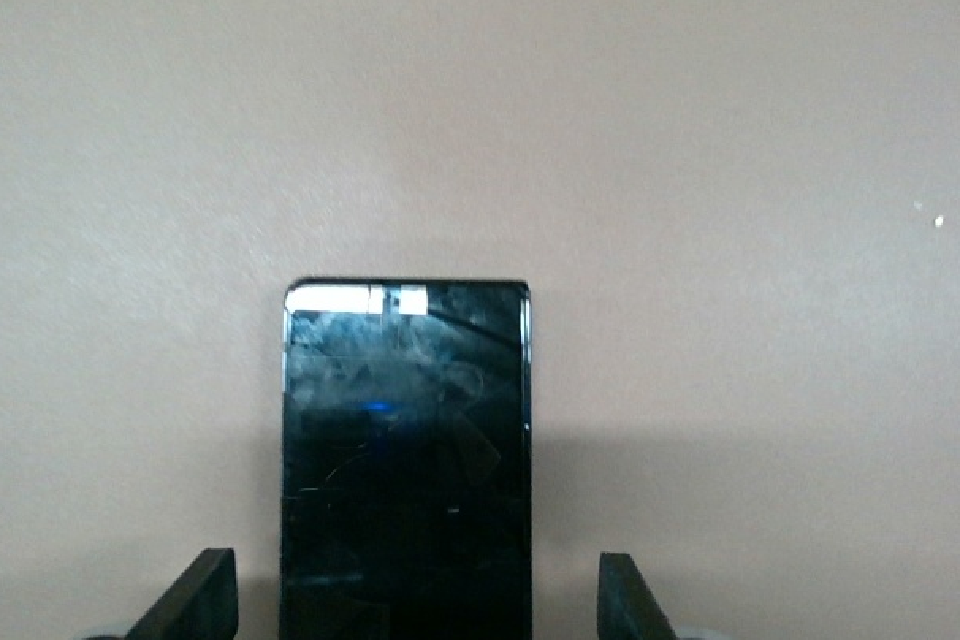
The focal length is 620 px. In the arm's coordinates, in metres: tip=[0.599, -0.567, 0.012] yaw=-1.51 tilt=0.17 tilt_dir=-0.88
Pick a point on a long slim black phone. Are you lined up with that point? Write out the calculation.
Long slim black phone: pixel (406, 496)
Where the gripper would land: (419, 565)
Offset right in the image ~ -0.003 m
Offset up in the image ~ 0.018 m
Image right, in the arm's axes = (cos(yaw), sin(yaw)) = (cos(-1.51), sin(-1.51)) = (0.061, -0.998)
Image up, in the arm's axes = (-sin(yaw), cos(yaw)) = (0.998, 0.061)
Move = offset right * image right + offset up * image up = -0.003 * (0.061, -0.998) + 0.018 * (0.998, 0.061) = (0.018, 0.004) m
Goal = tip + move = (0.599, -0.567) + (0.018, 0.004) = (0.617, -0.563) m
Distance to move = sqrt(0.018**2 + 0.004**2) = 0.018 m
Lined up (within 0.02 m)? 0.018 < 0.02, so yes
